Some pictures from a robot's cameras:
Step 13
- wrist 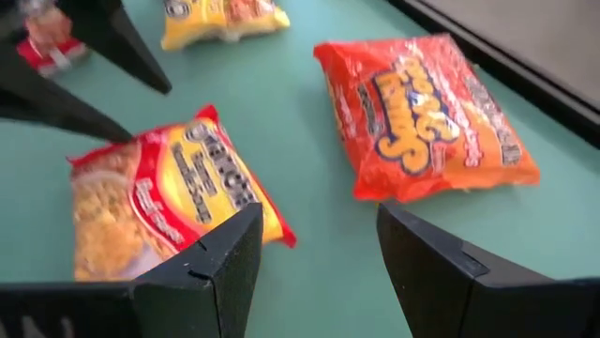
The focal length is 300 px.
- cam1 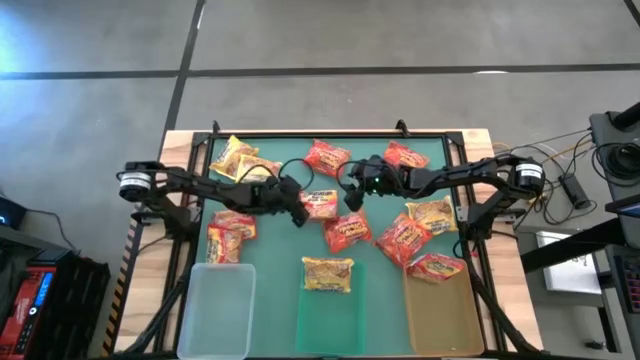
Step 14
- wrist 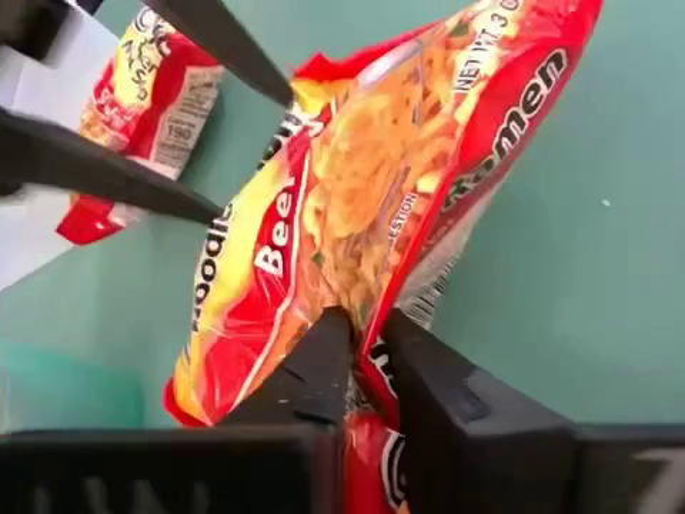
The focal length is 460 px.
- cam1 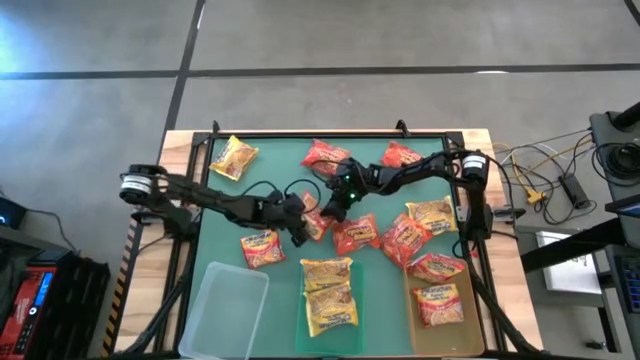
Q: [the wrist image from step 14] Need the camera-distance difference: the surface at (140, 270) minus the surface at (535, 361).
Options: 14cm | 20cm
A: 14cm
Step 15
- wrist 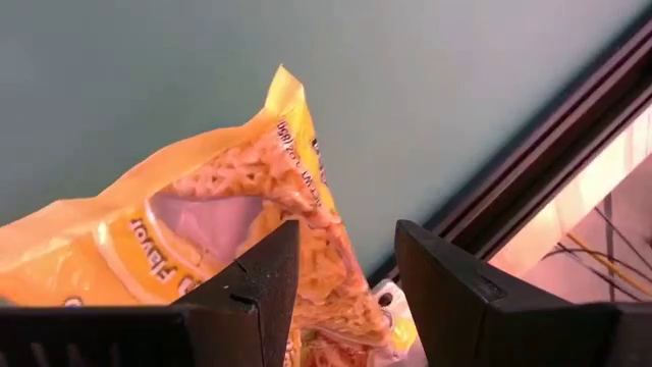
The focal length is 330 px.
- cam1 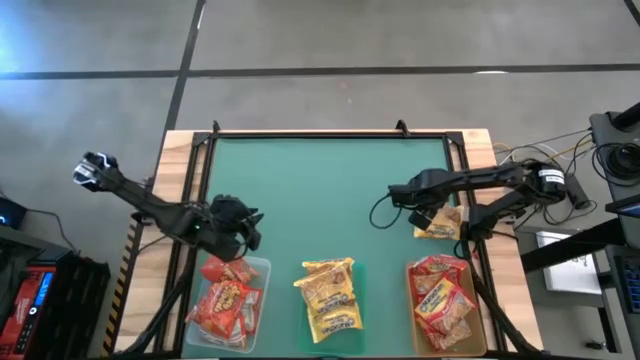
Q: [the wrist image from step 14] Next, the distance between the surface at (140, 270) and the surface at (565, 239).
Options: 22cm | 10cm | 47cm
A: 22cm
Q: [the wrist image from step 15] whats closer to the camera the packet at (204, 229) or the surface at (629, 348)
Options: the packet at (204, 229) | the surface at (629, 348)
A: the surface at (629, 348)
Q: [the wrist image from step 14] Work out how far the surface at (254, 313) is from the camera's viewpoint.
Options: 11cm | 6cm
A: 11cm
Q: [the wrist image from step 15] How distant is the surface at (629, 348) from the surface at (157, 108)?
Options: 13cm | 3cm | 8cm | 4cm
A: 13cm
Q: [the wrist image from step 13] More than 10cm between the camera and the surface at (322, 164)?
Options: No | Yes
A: Yes
